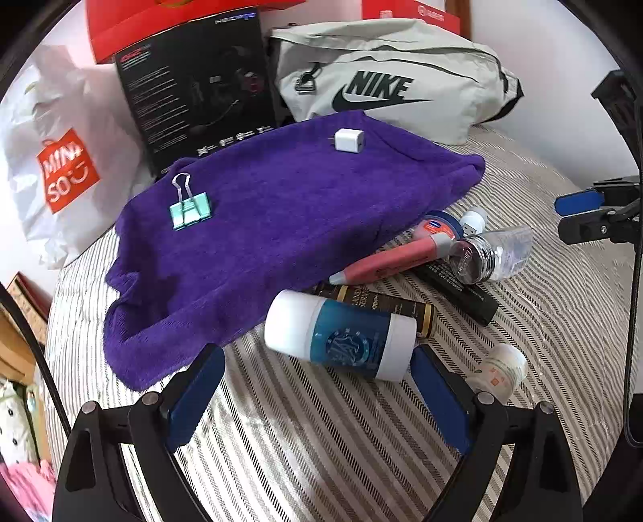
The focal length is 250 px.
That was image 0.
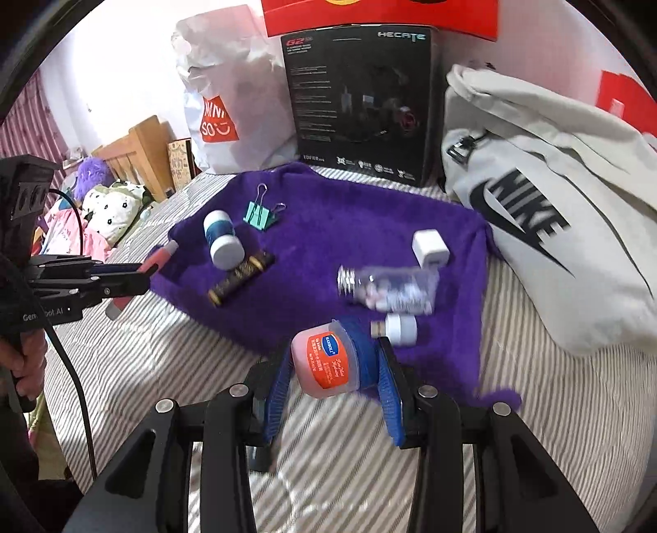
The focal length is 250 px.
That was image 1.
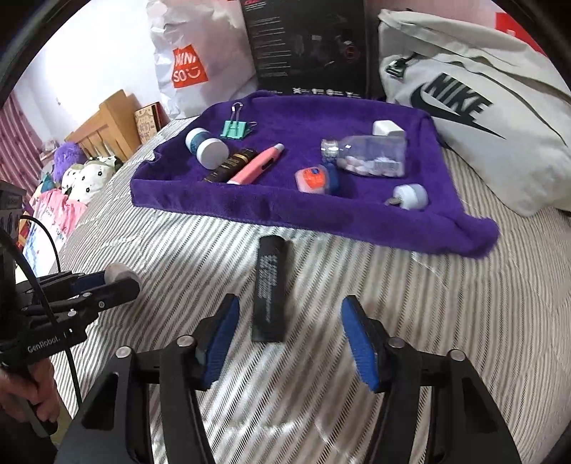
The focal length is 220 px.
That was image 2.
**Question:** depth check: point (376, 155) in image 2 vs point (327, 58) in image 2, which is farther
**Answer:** point (327, 58) in image 2

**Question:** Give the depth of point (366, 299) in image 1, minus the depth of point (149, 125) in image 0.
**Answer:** -32 millimetres

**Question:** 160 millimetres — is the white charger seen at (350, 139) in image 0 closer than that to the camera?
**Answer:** no

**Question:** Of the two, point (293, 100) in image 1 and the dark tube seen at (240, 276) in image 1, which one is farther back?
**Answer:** point (293, 100) in image 1

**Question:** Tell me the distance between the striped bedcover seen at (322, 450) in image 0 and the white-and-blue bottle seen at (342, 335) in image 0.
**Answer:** approx. 65 millimetres

